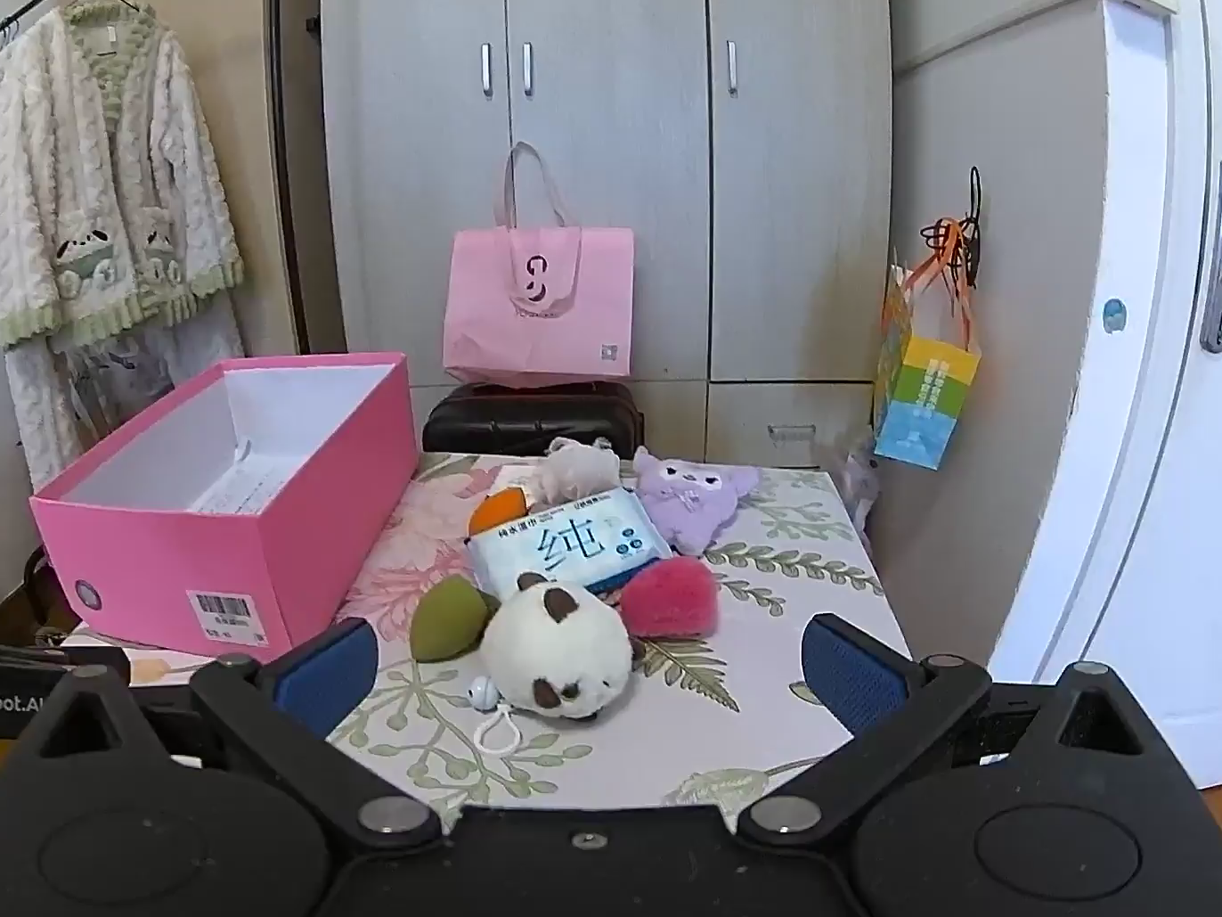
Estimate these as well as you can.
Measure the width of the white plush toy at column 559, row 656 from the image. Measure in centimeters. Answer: 7.6 centimeters
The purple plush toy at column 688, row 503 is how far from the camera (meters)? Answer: 0.479 meters
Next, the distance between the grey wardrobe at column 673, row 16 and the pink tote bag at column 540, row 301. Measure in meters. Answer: 0.564 meters
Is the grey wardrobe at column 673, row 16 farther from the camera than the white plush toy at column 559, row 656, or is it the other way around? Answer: The grey wardrobe
